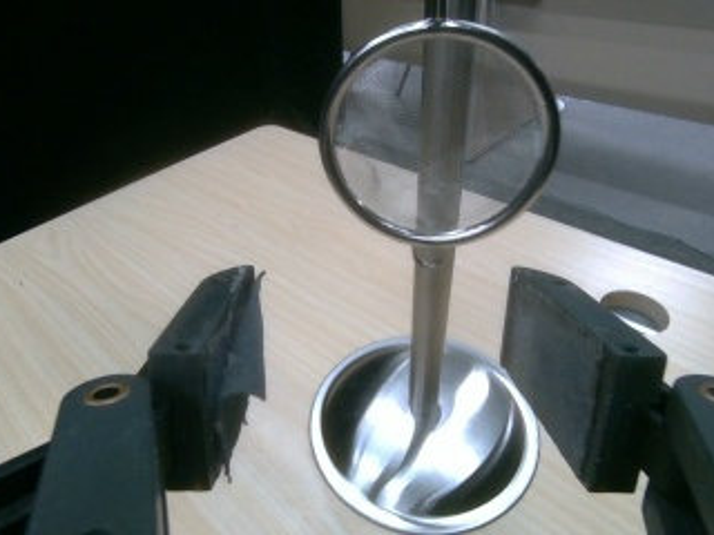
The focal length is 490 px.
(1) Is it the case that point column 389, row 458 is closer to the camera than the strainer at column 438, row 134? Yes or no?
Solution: No.
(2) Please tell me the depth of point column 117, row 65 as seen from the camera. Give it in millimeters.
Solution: 845
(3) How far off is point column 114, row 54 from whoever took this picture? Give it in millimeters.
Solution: 833
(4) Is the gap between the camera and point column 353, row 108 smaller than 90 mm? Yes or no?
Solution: No.
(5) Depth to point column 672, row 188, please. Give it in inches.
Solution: 73.6
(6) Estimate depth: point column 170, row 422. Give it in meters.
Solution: 0.070
